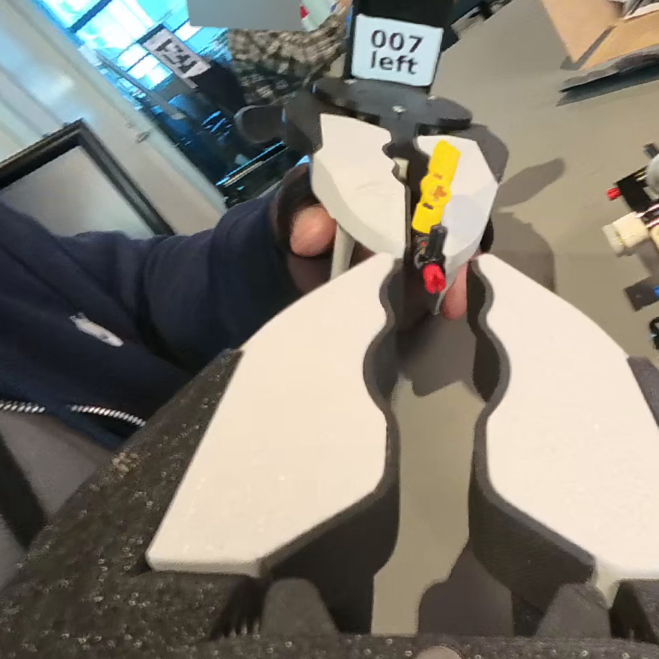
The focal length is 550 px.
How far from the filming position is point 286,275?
1.015ft

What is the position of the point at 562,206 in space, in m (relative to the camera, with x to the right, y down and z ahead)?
(0.130, -0.068, 0.282)

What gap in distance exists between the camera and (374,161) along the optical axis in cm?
18.2

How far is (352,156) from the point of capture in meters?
0.184

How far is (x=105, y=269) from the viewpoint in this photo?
0.379 metres

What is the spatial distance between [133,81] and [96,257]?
9.388 ft

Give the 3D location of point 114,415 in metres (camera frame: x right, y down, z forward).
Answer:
(-0.105, 0.042, 0.318)

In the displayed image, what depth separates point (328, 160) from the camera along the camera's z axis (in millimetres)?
181

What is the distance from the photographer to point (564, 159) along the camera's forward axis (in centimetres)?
31.3

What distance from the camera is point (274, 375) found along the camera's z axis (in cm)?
9.3

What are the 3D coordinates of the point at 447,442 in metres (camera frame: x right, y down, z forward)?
(0.051, 0.046, 0.228)

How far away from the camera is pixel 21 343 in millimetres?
311

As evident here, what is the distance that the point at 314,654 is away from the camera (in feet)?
0.179
